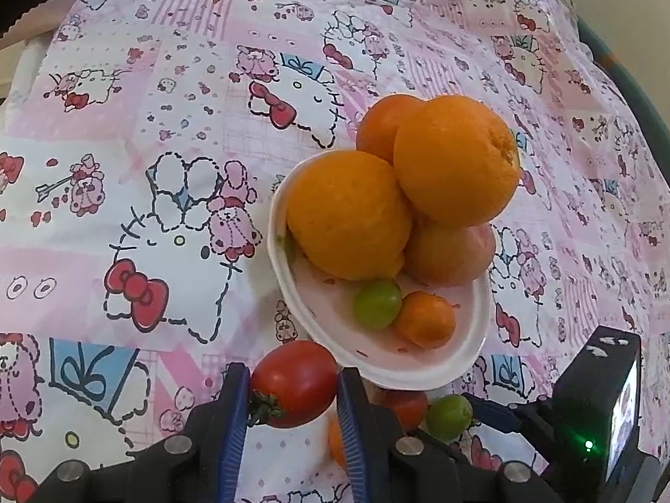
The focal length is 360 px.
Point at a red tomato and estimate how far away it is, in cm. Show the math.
Position in the image: (295, 384)
Edge pixels: (292, 427), (295, 340)
Size in pixels = sqrt((295 - 292)**2 + (427 - 340)**2) = 87 px
True size ~ 3.1 cm
Depth = focal length * true size / size in pixels = 360 * 3.1 / 87 = 12.8 cm
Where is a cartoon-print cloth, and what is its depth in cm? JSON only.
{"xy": [101, 237], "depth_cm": 20.9}
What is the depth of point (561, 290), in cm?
34.0
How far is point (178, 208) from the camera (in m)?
0.236
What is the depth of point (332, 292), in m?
0.254
